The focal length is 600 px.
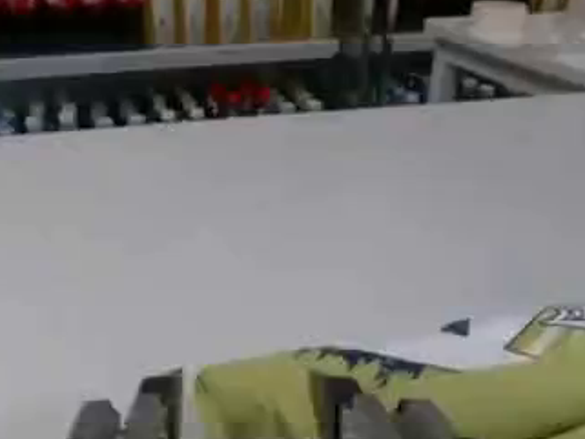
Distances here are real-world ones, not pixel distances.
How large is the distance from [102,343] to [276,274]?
0.396 feet

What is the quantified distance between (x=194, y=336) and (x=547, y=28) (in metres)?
1.17

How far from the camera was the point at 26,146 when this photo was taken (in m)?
0.56

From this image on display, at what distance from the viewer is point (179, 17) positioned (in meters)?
1.30

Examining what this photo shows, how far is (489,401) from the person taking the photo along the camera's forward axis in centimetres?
26.1

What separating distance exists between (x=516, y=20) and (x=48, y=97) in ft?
3.40

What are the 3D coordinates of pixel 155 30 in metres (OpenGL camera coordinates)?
(-0.298, 0.409, -1.286)

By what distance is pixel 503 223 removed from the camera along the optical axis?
0.47 meters

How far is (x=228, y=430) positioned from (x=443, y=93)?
1225 mm

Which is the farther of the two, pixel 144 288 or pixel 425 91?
pixel 425 91

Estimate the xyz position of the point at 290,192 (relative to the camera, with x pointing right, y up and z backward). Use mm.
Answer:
(-3, 22, -498)

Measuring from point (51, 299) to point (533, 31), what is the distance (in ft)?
3.72

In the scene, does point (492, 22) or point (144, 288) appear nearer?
point (144, 288)

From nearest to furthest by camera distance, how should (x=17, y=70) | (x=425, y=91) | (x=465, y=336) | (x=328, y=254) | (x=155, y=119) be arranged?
(x=465, y=336)
(x=328, y=254)
(x=17, y=70)
(x=155, y=119)
(x=425, y=91)

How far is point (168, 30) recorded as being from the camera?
1.30 metres

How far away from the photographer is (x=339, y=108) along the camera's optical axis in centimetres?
150.4

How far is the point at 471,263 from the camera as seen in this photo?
0.41m

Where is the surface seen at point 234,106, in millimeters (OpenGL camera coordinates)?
(-140, 262, -1408)

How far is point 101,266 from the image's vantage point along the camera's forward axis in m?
0.38

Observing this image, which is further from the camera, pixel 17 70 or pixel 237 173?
pixel 17 70

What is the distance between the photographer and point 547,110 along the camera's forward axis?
73.1 centimetres

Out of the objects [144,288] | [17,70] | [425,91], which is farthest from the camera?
[425,91]

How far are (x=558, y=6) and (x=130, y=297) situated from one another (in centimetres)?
160.1
